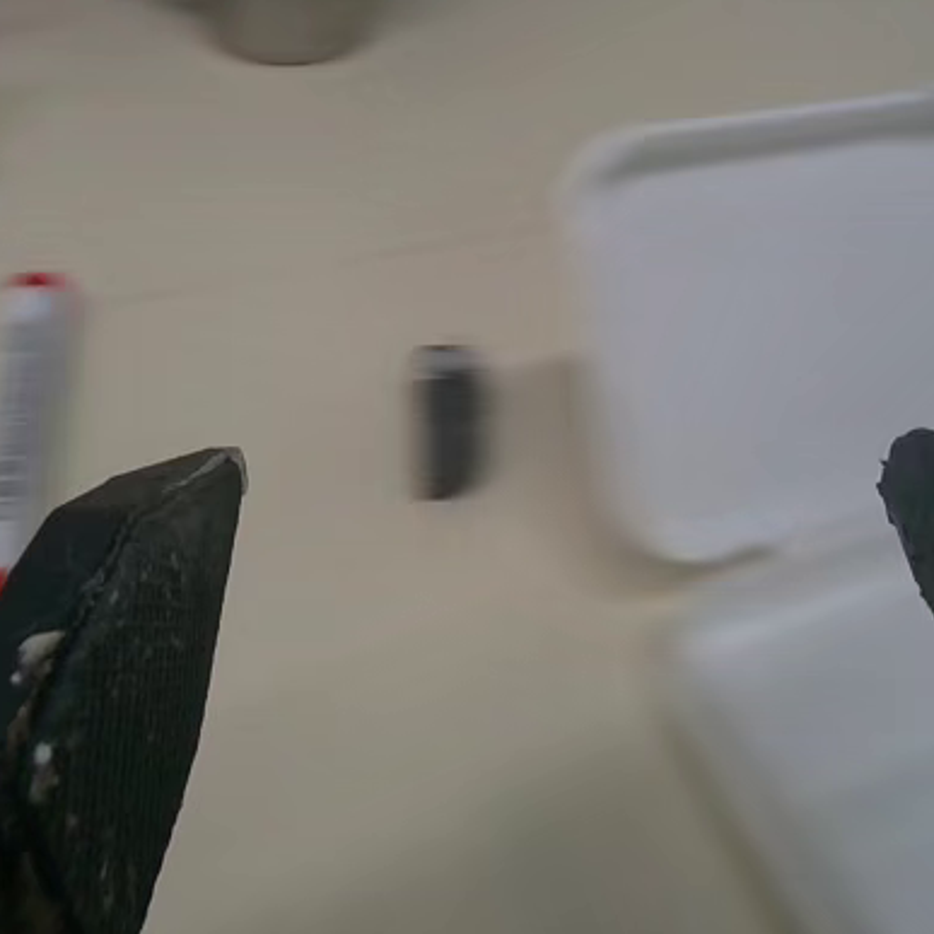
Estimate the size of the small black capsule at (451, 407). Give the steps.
Actual span ≈ 3.7 cm
Edge pixels: (451, 343), (451, 498)
Apparent span = 498 - 343 = 155 px
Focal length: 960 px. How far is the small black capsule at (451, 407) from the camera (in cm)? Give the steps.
Depth = focal length × actual span / apparent span = 960 × 3.7 / 155 = 22.9 cm
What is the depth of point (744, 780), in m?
0.180
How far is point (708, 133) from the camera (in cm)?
19.8
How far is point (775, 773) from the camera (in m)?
0.181
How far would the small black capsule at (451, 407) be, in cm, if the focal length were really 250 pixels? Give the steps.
Depth = focal length × actual span / apparent span = 250 × 3.7 / 155 = 6.0 cm
